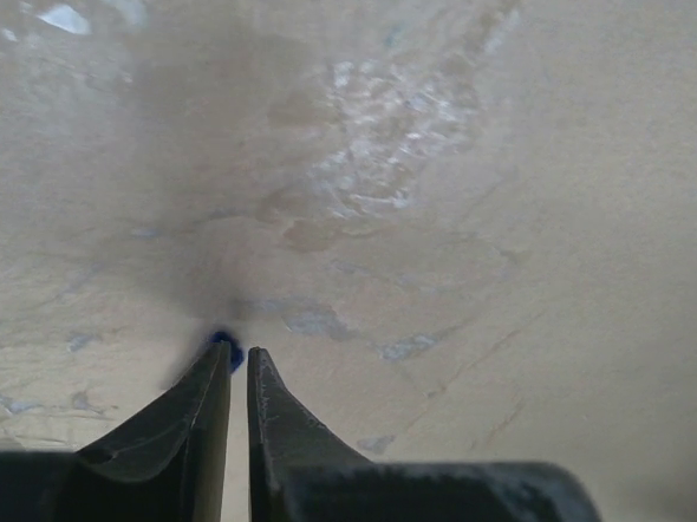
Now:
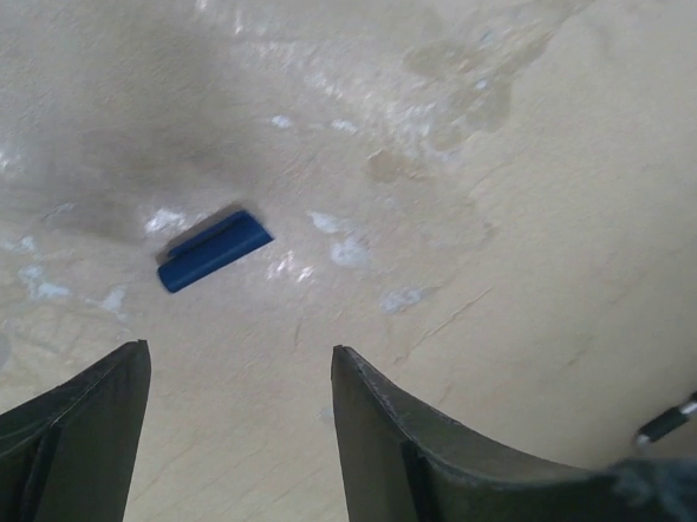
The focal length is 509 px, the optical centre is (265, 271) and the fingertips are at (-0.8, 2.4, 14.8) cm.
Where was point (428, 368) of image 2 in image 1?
[479, 394]
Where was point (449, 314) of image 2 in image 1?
[487, 346]
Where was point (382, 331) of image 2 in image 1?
[395, 376]
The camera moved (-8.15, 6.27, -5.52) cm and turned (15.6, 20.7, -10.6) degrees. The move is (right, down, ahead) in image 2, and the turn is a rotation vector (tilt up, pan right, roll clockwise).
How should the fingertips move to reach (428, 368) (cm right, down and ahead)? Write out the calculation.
In image 1: (479, 394)
Lens distortion: small
With the camera's turn undone = (479, 394) rotated by (-15.6, -20.7, 10.6) degrees = (256, 563)
Shift in y = 563 - 368 = 195 px
Pixels from centre = 563 - 271 = 292 px
Depth = (focal length × move down - pixels from centre × move ahead) / shift = (509 × 6.27 - 292 × (-5.52)) / 195 = (3191.43 - (-1611.84)) / 195 = 4803.27 / 195 = 24.6 cm
Right of the camera = (x - centre x) × depth / focal length = (428 - 265) × 24.6 / 509 = 7.9 cm
Down from the camera = (y - centre y) × depth / focal length = (368 - 271) × 24.6 / 509 = 4.7 cm
From the fingertips = (right, down, depth) - fingertips = (7.9, 4.7, 24.6) - (-0.8, 2.4, 14.8) = (8.7, 2.3, 9.8) cm
Between the fingers? no
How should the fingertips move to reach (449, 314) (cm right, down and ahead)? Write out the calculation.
In image 1: (487, 346)
Lens distortion: small
With the camera's turn undone = (487, 346) rotated by (-15.6, -20.7, 10.6) degrees = (270, 509)
Shift in y = 509 - 314 = 195 px
Pixels from centre = 509 - 271 = 238 px
Depth = (focal length × move down - pixels from centre × move ahead) / shift = (509 × 6.27 - 238 × (-5.52)) / 195 = (3191.43 - (-1313.76)) / 195 = 4505.19 / 195 = 23.1 cm
Right of the camera = (x - centre x) × depth / focal length = (449 - 265) × 23.1 / 509 = 8.4 cm
Down from the camera = (y - centre y) × depth / focal length = (314 - 271) × 23.1 / 509 = 2.0 cm
From the fingertips = (right, down, depth) - fingertips = (8.4, 2.0, 23.1) - (-0.8, 2.4, 14.8) = (9.2, -0.4, 8.3) cm
Between the fingers? no
